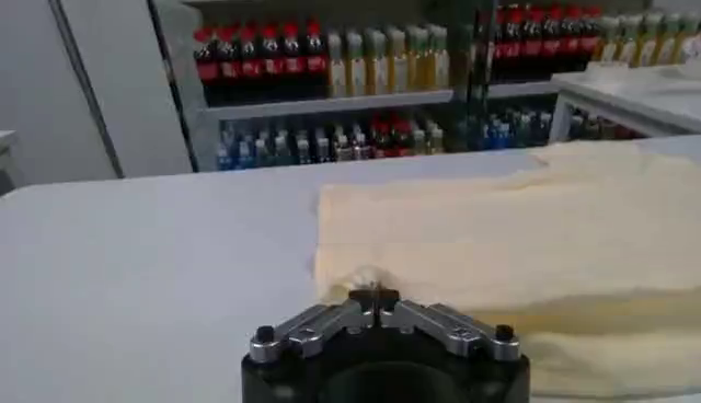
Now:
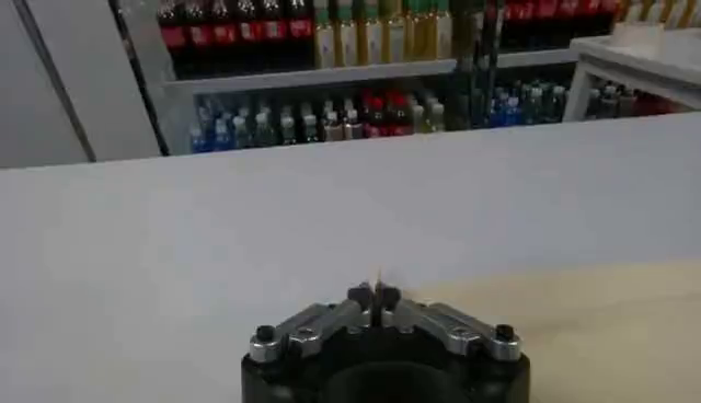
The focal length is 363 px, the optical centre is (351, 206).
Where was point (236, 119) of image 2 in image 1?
[257, 142]
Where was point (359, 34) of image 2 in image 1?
[368, 68]
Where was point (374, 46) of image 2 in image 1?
[380, 79]
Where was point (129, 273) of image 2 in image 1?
[221, 245]
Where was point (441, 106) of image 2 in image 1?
[440, 131]
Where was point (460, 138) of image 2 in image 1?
[449, 158]
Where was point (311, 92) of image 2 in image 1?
[324, 118]
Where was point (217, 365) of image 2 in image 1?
[291, 291]
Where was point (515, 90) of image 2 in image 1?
[506, 116]
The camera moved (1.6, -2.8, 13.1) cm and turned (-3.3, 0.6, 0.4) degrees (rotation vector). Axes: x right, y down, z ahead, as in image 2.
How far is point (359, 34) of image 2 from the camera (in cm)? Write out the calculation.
Same point in image 1: (368, 68)
Lens distortion: small
Corrected for the turn = (368, 68) rotated by (3.3, -0.6, -0.4) degrees = (363, 43)
Parallax in y = 43 - 34 = 9 px, too small to triangulate
Depth ≈ 108.5 cm
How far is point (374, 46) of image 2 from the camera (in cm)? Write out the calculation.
Same point in image 1: (380, 79)
Lens distortion: small
Corrected for the turn = (380, 79) rotated by (3.3, -0.6, -0.4) degrees = (376, 55)
Parallax in y = 55 - 46 = 9 px, too small to triangulate
Depth ≈ 109.4 cm
